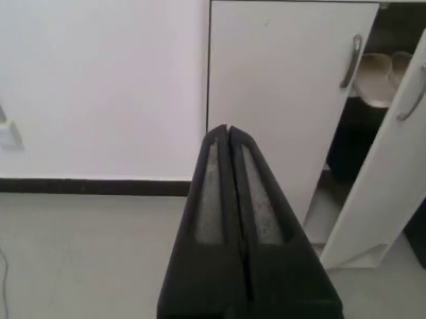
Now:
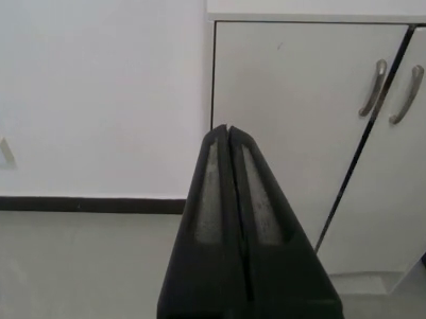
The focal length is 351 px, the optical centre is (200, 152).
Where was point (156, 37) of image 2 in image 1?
[158, 23]
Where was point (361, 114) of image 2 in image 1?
[341, 87]
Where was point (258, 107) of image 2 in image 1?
[250, 80]
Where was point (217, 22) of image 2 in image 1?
[212, 1]
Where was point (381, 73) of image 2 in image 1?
[357, 48]
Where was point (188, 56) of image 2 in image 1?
[187, 41]
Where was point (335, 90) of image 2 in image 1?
[317, 64]
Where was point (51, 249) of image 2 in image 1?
[57, 228]
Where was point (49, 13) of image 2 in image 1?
[59, 0]
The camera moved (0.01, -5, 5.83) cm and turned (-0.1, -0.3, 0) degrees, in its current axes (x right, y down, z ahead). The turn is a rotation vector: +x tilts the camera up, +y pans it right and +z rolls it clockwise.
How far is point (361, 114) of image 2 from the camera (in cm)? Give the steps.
Match in image 1: (341, 87)
Lens distortion: small
Without the rotation = (341, 87) rotated by (0.1, 0.3, 0) degrees = (343, 86)
Disparity in y = 86 - 114 = -28 px
Pixels from centre = 86 - 152 = -66 px
Depth = (focal length × move down - pixels from centre × move ahead) / disparity = (351 × (-5) - (-66) × 5.83) / (-28) = (-1755 - (-384.78)) / (-28) = -1370.22 / (-28) = 48.9 cm
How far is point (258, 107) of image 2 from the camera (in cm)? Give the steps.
Match in image 1: (250, 80)
Lens distortion: small
Without the rotation = (250, 80) rotated by (0.1, 0.3, 0) degrees = (252, 79)
Disparity in y = 79 - 107 = -28 px
Pixels from centre = 79 - 152 = -73 px
Depth = (focal length × move down - pixels from centre × move ahead) / disparity = (351 × (-5) - (-73) × 5.83) / (-28) = (-1755 - (-425.59)) / (-28) = -1329.41 / (-28) = 47.5 cm
